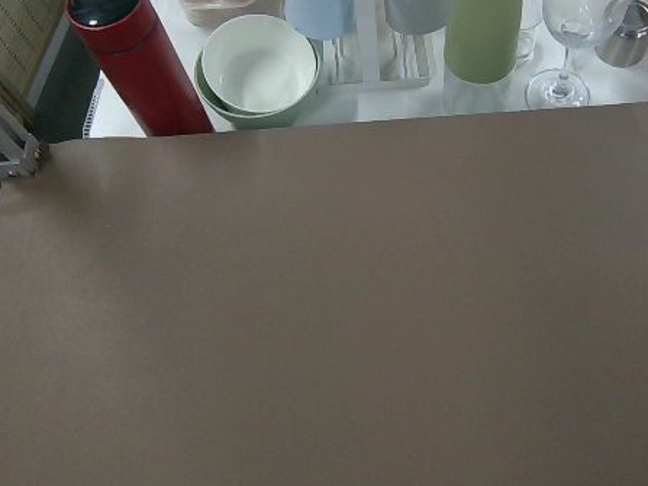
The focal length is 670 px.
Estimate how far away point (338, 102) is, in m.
0.745
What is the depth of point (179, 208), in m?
0.586
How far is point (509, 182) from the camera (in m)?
0.584
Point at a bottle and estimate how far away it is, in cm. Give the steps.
Pixel: (110, 10)
Edge pixels: (107, 76), (169, 43)
Apparent size = sqrt((169 - 107)^2 + (76 - 43)^2) = 70 px
Actual size ≈ 6.0 cm
Distance from the camera = focal length * actual size / apparent size = 670 * 6.0 / 70 = 57.4 cm
